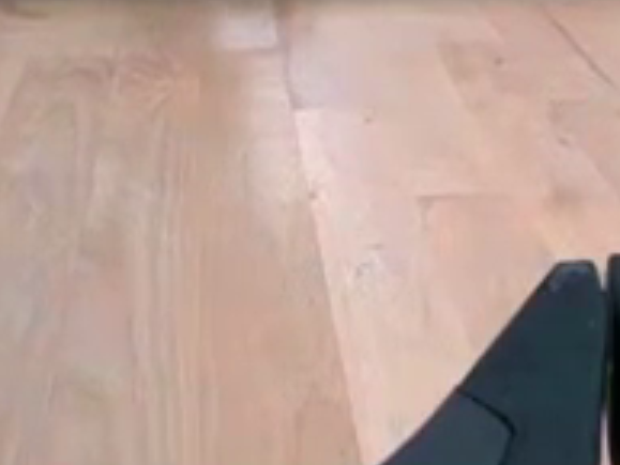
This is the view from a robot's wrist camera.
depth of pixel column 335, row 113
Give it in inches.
About 21.9 in from the camera.
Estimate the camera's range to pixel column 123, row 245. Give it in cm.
44.6 cm, roughly.
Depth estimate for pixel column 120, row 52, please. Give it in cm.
Roughly 63.5 cm from the viewpoint.
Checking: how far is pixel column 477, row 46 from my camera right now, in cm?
Somewhere near 64.5 cm.
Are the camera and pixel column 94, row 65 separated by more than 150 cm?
No.
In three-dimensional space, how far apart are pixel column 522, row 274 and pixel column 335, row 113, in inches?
I get 6.9 in.
